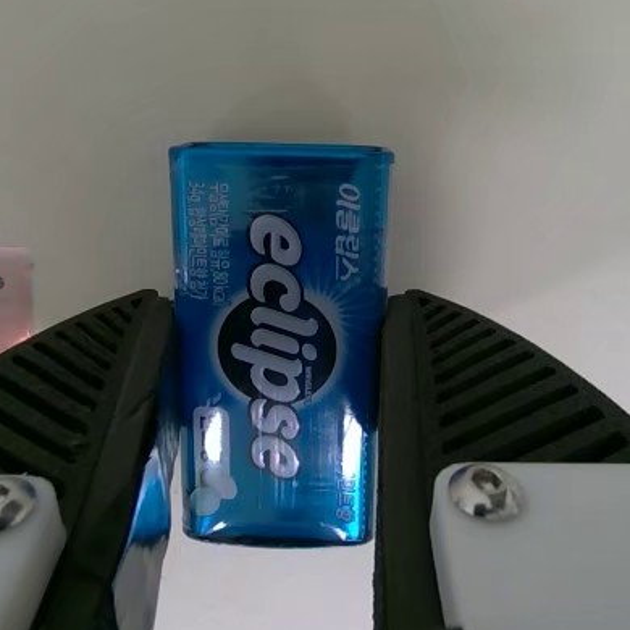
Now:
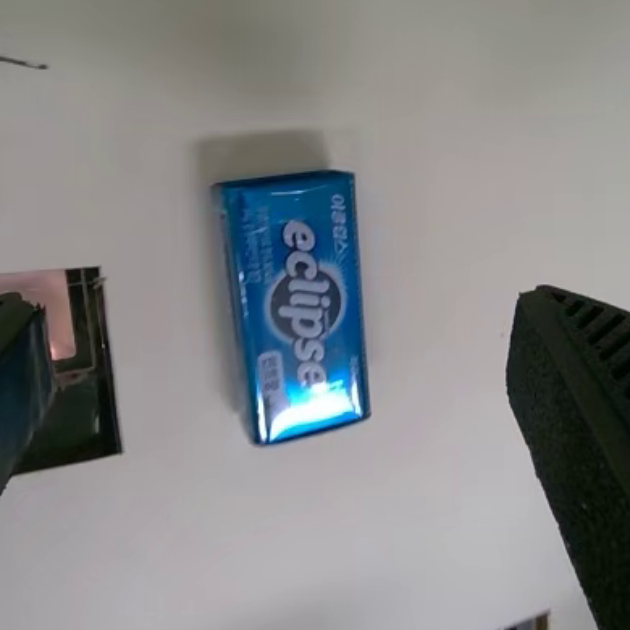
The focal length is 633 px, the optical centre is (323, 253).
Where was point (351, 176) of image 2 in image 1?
[384, 158]
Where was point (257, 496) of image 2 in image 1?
[228, 592]
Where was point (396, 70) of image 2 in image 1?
[492, 3]
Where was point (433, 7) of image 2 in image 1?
out of view
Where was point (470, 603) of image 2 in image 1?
out of view
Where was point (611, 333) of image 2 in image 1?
on the gripper
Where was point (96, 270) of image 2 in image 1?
[21, 252]
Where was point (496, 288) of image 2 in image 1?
[625, 356]
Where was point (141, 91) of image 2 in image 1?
[96, 6]
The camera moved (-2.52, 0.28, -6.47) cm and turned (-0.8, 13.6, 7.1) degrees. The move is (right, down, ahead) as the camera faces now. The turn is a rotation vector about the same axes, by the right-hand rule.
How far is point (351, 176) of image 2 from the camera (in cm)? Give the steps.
In image 1: (384, 158)
Lens distortion: small
Corrected for the turn = (384, 158) rotated by (0.8, -13.6, -7.1) degrees = (220, 151)
Disparity in x = 220 - 351 = -131 px
Pixels from centre = 220 - 323 = -103 px
Depth = (focal length * move right - pixels from centre * move ahead) / disparity = (633 * (-2.52) - (-103) * (-6.47)) / (-131) = (-1595.16 - 666.41) / (-131) = -2261.57 / (-131) = 17.3 cm
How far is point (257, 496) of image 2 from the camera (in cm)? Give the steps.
In image 1: (228, 592)
Lens distortion: small
Corrected for the turn = (228, 592) rotated by (0.8, -13.6, -7.1) degrees = (113, 619)
Disparity in x = 113 - 257 = -144 px
Pixels from centre = 113 - 323 = -210 px
Depth = (focal length * move right - pixels from centre * move ahead) / disparity = (633 * (-2.52) - (-210) * (-6.47)) / (-144) = (-1595.16 - 1358.7) / (-144) = -2953.86 / (-144) = 20.5 cm
